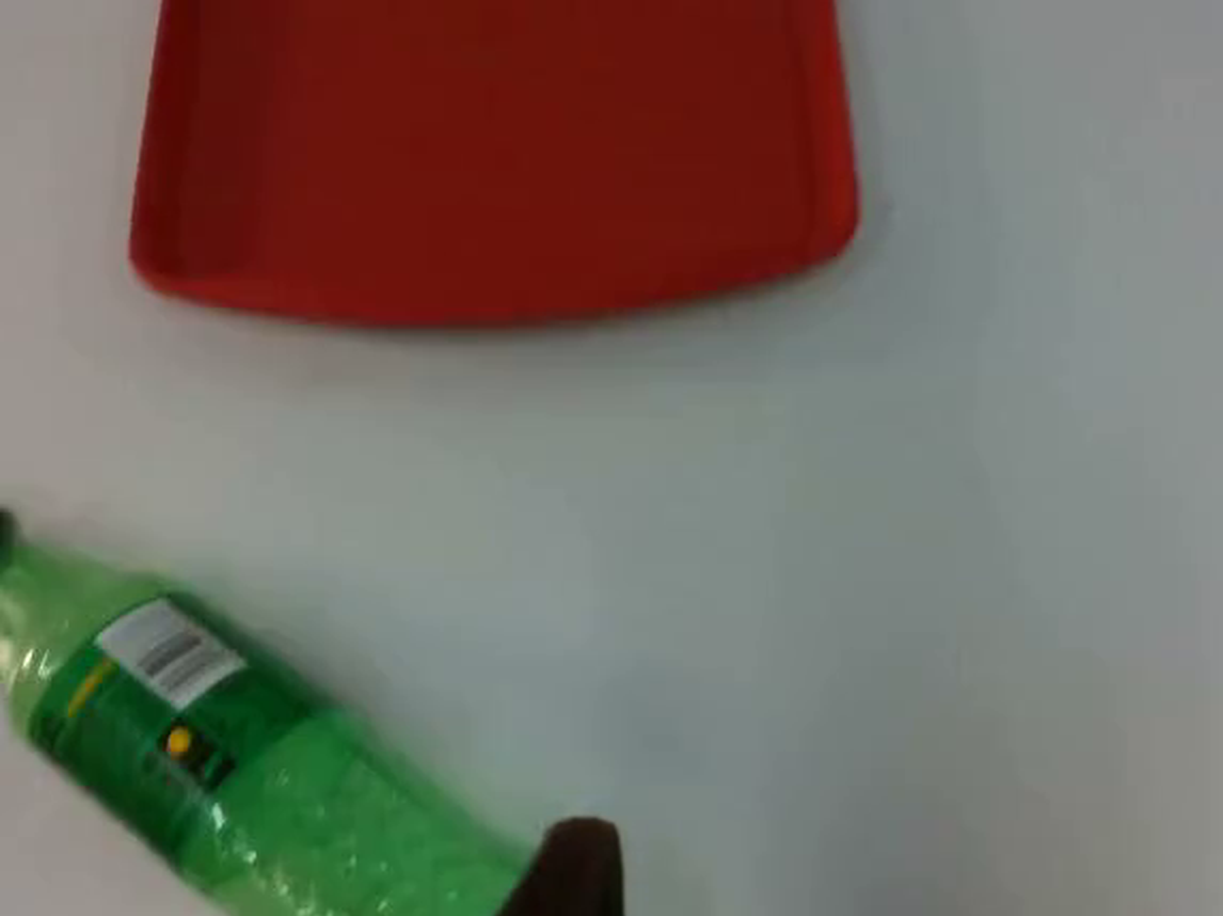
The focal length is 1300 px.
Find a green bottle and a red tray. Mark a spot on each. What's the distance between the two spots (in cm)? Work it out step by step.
Green bottle: at (244, 778), depth ~ 33.4 cm
Red tray: at (368, 161), depth ~ 46.6 cm
Difference in the image plane ~ 19.7 cm
Depth difference = 46.6 - 33.4 = 13.2 cm
Distance = sqrt(difference in the image plane**2 + depth difference**2) = sqrt(19.7**2 + 13.2**2) = 23.7 cm
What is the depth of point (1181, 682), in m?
0.38
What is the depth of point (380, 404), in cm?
43.3
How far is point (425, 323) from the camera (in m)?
0.41
